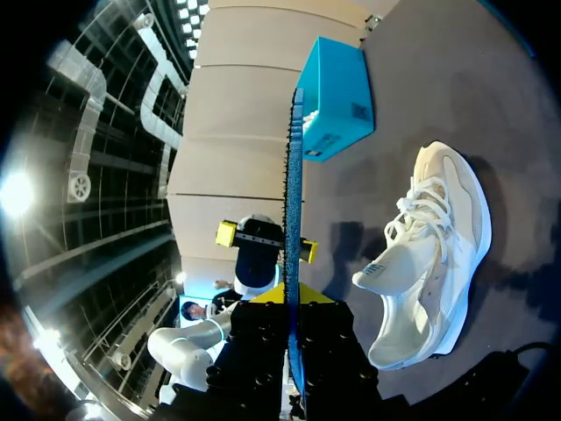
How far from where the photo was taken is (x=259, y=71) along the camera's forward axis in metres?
1.45

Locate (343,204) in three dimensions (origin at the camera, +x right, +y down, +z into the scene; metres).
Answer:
(0.148, -0.032, 0.529)

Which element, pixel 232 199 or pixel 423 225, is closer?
pixel 423 225

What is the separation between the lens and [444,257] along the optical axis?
11.9 cm

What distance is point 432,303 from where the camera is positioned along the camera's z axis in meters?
0.11

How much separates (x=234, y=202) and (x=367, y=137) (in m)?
1.43

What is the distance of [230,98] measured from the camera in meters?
1.52

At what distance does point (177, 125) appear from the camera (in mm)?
4923

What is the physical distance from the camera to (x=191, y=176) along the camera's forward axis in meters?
1.53

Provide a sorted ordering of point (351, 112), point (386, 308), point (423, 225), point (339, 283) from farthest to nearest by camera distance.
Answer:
point (339, 283) > point (351, 112) > point (386, 308) > point (423, 225)

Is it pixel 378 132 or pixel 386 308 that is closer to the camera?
pixel 386 308

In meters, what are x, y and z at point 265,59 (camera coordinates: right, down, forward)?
(-0.288, -1.627, 1.391)

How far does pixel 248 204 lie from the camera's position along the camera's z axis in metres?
1.67

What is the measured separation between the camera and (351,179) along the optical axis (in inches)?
19.11

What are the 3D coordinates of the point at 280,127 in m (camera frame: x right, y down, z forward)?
(-0.123, -0.905, 1.744)

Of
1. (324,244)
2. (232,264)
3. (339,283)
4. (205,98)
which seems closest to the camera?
(339,283)

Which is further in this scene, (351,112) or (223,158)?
(223,158)

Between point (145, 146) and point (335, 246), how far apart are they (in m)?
6.08

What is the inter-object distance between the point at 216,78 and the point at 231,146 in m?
0.80

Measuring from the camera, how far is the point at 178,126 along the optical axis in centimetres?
494.2

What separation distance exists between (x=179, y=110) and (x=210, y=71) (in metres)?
5.08

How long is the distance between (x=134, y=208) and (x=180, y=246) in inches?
160.90

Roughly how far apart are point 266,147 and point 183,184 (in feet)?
2.93
